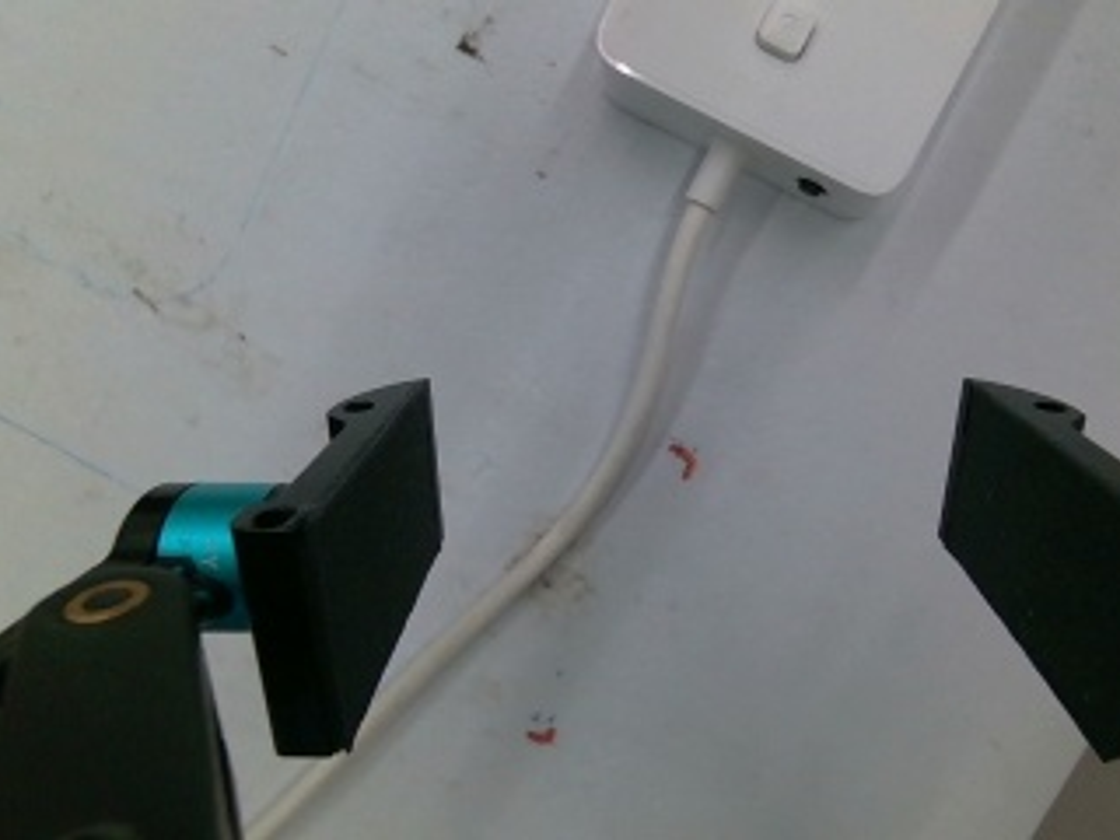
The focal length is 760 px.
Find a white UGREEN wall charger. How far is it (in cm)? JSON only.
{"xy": [813, 78], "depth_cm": 18.8}
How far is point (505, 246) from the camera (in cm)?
22.5
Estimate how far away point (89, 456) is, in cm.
24.0
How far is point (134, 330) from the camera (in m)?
0.236
